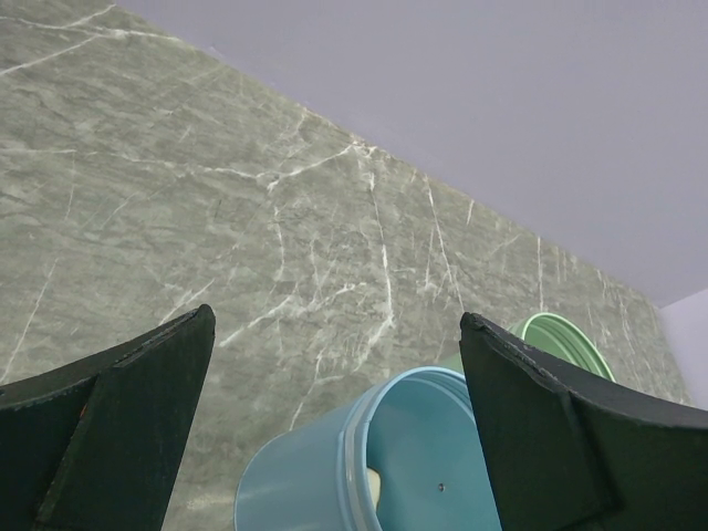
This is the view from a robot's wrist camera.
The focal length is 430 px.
Say which is nearer to the lens: the blue tub seen at <387, 466> or point <335, 229>. Return JSON.
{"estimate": "blue tub seen at <387, 466>"}
Taking depth into account, what's the distance between the blue tub seen at <387, 466> and point <559, 333> (cm)? Return JSON.
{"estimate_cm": 16.2}
What is the Euclidean distance between point <68, 408> and point <143, 168> (cm)? Return JSON.
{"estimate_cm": 34.2}
Does point <68, 408> fall at a range of less than 5 cm from the camera? Return JSON.
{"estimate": false}
If I drew a straight line from point <38, 487> to point <172, 252>, how long would it be (cm)? Return JSON.
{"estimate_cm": 29.8}
How far from the camera would you say point <143, 168> is (cm)? Return JSON.
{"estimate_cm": 37.1}
